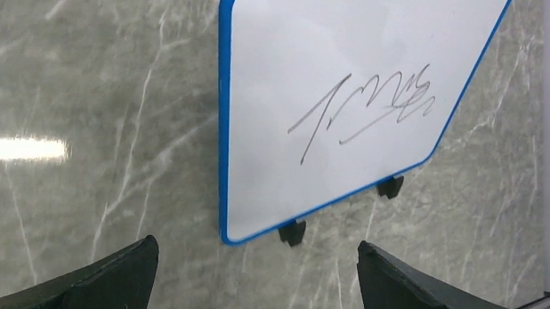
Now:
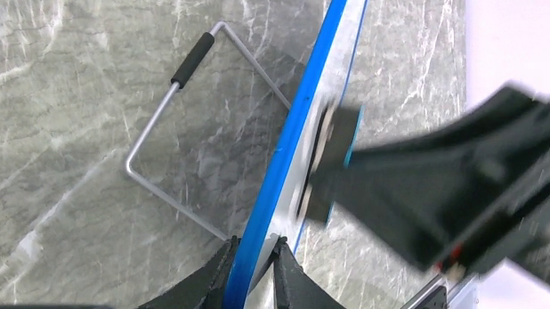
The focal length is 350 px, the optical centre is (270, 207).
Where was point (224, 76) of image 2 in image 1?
hidden
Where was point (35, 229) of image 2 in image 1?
[170, 147]
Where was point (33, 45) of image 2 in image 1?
[195, 28]
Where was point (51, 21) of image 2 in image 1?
[208, 15]
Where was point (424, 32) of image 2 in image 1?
[496, 72]
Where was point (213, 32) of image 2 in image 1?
hidden
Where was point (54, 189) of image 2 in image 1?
[187, 123]
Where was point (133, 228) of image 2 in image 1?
hidden
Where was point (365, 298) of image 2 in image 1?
hidden
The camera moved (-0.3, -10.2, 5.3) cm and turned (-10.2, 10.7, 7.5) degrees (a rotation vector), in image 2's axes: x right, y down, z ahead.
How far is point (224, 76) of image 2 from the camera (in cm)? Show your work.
Match in image 1: hidden, so can't triangulate
Depth ~ 29.5 cm
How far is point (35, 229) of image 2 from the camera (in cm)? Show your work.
Match in image 1: (170, 147)
Lens distortion: small
With the camera's turn undone = (170, 147) rotated by (10.2, -10.7, -7.5) degrees = (75, 93)
Shift in y = 93 - 229 = -136 px
Pixels from centre = 93 - 207 = -114 px
Depth = (focal length * move down - pixels from centre * move ahead) / shift = (350 * (-10.2) - (-114) * 5.3) / (-136) = (-3570 - (-604.2)) / (-136) = -2965.8 / (-136) = 21.8 cm
